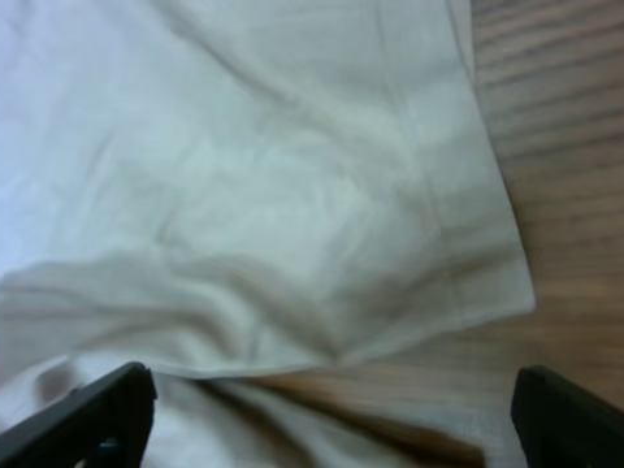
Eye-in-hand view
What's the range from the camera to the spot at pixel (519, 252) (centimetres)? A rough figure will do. About 17 cm.
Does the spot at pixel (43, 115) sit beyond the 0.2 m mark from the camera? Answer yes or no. Yes.
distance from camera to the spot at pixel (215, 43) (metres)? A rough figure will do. About 0.20 m.
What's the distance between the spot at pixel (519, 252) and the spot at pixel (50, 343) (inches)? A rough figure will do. About 10 in.
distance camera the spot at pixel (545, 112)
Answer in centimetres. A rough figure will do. About 16 cm.
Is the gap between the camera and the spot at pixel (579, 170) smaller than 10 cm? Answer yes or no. No.
